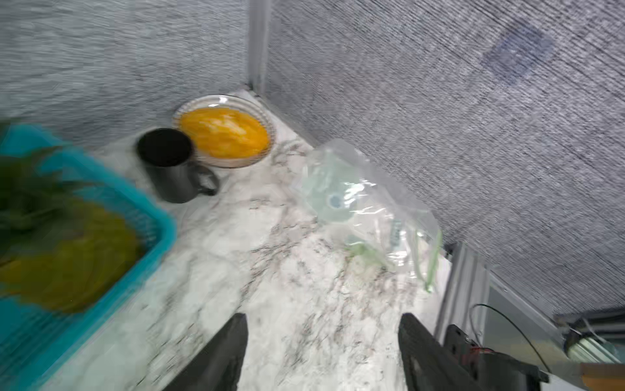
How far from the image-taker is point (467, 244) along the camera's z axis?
559 mm

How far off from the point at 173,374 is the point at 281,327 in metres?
0.146

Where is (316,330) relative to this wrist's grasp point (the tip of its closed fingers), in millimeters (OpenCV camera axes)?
(-5, 153, 267)

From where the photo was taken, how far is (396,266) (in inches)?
17.80

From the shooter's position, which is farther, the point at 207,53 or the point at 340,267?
the point at 207,53

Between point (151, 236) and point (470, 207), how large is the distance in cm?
61.0

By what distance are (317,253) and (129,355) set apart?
29.6 cm

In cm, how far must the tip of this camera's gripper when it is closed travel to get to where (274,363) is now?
29.6

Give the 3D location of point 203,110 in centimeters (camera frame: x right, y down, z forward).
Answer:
(-22.6, -16.1, 42.4)

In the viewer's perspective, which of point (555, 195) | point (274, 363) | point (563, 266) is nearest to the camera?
point (274, 363)

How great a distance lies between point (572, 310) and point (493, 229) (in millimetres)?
262

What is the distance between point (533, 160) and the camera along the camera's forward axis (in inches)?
15.28

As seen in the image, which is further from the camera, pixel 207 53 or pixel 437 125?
pixel 207 53

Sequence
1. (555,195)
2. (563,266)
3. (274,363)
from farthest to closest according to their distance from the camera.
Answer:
(563,266) → (555,195) → (274,363)

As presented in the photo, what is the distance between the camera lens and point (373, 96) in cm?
47.8

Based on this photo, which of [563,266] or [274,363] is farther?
[563,266]

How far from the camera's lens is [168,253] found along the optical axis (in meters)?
0.346

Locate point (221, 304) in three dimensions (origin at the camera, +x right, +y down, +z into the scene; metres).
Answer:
(-0.152, 0.153, 0.337)

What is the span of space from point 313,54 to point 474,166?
0.417m

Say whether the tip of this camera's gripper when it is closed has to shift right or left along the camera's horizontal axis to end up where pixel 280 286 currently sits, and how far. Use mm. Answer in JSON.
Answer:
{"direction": "left", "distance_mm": 68}

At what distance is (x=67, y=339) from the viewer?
20.1 centimetres

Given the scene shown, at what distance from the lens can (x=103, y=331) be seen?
0.921ft

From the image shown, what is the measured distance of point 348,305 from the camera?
0.398 meters

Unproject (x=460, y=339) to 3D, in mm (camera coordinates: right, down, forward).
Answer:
(268, 250, 416)

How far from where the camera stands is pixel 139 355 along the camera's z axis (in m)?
0.281

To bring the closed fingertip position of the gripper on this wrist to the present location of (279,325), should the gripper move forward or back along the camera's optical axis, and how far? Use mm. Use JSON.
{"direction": "forward", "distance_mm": 253}

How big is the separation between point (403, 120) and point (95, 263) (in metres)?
0.535
